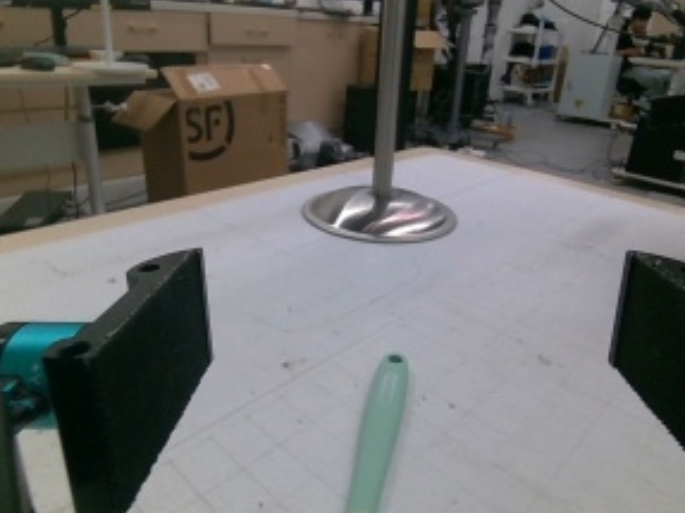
Q1. Report the point-to-point distance between the surface at (142, 223) and the surface at (101, 421). Tell me briefly.
A1. Approximately 0.426m.

Q2. Is the surface at (101, 421) less than 0.03m out from the lens? (Y/N)
A2. N.

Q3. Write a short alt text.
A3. A robot gripper's view of a white worktable in a cluttered workshop.

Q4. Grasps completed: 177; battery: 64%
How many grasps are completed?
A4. 177 grasps

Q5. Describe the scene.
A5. A white tabletop with faint grid lines fills most of the view, with black gripper jaws at the left and right edges. A green handle lies in front, and a metal pole on a shiny round base stands farther back. Behind the table is a cluttered workspace with cardboard boxes, cabinets and shelves.

Q6. Estimate the true distance between the surface at (571, 182) and the spatula handle seen at (375, 433). Tell me briefly.
A6. The distance is about 0.546m.

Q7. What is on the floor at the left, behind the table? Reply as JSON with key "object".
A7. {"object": "cardboard box"}

